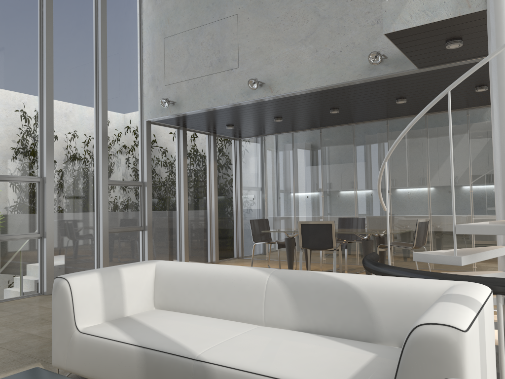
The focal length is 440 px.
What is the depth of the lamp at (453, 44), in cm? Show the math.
Endpoints: (445, 45), (462, 43)
Actual size: about 16.8 cm
Size in the image = sqrt((462 - 445)^2 + (45 - 43)^2) = 17 px
Distance = focal length * actual size / size in the image = 440 * 16.8 / 17 = 434.8 cm
